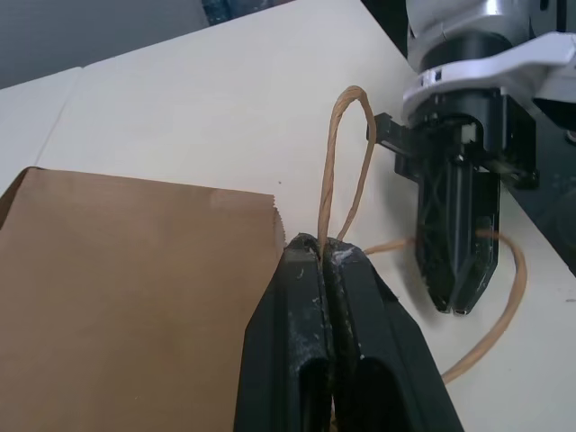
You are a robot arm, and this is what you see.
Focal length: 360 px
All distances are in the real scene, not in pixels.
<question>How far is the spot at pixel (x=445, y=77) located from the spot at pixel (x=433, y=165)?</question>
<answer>About 39 mm</answer>
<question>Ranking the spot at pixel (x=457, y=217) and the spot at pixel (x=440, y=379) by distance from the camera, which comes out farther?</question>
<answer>The spot at pixel (x=457, y=217)</answer>
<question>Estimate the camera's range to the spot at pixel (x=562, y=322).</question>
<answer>About 159 mm</answer>
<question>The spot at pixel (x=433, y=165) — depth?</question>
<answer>About 162 mm</answer>
